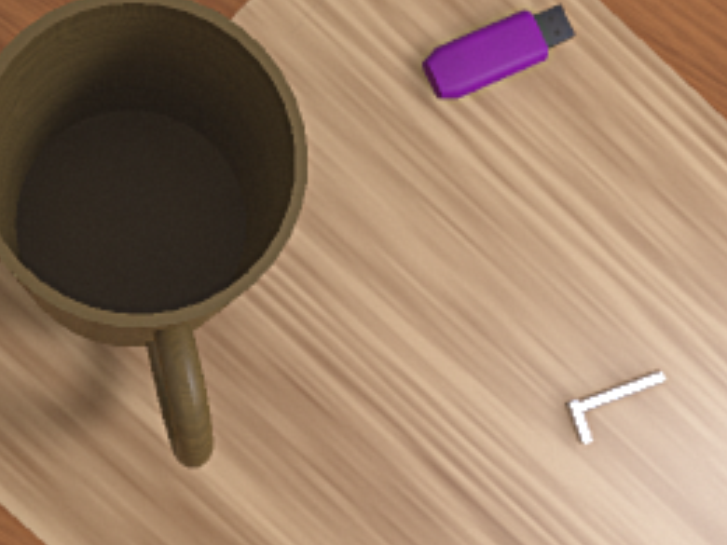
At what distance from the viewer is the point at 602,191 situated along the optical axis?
393 millimetres

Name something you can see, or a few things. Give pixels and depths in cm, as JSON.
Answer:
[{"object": "mug", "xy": [138, 177], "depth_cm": 35.5}, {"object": "hex key", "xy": [605, 398], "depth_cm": 38.1}, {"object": "plug", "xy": [496, 51], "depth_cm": 38.1}]

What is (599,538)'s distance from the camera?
1.246ft

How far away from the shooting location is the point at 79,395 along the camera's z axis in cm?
34.7

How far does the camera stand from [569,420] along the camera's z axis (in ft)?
1.25

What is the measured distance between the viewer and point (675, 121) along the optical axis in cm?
40.2

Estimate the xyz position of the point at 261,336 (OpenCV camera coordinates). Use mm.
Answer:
(-33, 21, 362)

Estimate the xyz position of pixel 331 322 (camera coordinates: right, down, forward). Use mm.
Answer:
(-11, 17, 368)

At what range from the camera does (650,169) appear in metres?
0.40

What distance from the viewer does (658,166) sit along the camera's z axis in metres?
0.40

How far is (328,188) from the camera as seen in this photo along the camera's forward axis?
1.222 feet
